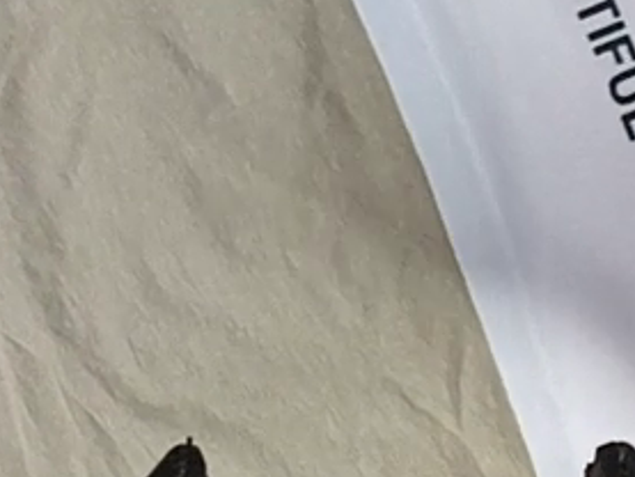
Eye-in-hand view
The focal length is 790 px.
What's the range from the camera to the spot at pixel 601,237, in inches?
5.1 inches

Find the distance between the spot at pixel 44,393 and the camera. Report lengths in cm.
18.2 centimeters

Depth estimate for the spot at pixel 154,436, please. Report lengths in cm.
17.2 centimeters

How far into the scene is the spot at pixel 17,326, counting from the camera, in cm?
18.1 centimeters

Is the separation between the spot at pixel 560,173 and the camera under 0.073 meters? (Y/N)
N

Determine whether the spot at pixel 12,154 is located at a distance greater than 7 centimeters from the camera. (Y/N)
Y

